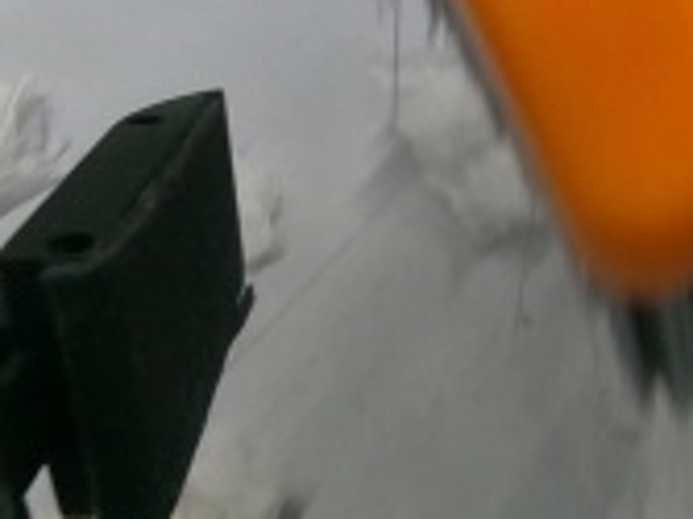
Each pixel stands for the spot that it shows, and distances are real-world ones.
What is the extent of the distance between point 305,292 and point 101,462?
0.126 meters

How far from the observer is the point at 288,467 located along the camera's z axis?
0.188m

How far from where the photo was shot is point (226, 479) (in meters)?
0.182

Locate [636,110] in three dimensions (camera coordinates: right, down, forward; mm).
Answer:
(29, -15, 87)

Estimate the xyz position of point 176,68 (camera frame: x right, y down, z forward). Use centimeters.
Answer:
(-4.8, -5.5, 26.7)

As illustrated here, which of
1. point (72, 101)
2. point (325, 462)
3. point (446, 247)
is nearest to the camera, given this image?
point (325, 462)

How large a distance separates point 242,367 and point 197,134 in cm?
10.6

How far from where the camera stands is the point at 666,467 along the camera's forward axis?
0.177 m

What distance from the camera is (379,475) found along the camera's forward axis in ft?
0.604

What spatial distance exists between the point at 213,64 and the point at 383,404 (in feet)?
0.405

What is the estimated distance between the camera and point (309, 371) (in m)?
0.201

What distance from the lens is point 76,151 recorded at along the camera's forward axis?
0.822 ft

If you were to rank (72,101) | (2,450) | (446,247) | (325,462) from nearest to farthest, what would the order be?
(2,450)
(325,462)
(446,247)
(72,101)

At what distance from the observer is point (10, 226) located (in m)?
0.236

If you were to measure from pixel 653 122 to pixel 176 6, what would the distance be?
0.224m

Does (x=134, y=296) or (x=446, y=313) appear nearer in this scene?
(x=134, y=296)

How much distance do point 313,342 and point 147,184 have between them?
11.5cm

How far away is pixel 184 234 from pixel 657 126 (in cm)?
5.1

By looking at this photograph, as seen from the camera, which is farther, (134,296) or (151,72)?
(151,72)

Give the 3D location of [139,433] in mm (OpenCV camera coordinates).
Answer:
(-19, 16, 89)

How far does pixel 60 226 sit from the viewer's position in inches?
3.46

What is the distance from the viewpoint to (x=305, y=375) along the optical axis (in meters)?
0.200

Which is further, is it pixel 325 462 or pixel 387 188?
pixel 387 188
